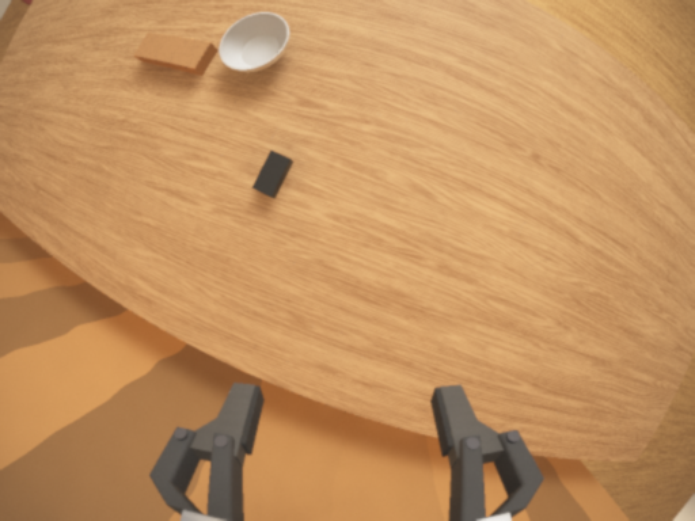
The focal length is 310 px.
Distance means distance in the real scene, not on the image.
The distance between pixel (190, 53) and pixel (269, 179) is 9 in.
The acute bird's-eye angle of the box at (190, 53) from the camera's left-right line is 26 degrees.
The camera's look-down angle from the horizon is 83 degrees.
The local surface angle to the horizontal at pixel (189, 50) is 0 degrees.
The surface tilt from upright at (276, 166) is 89 degrees.
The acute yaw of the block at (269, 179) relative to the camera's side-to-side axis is 63 degrees.
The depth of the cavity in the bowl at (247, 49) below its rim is 1 in.
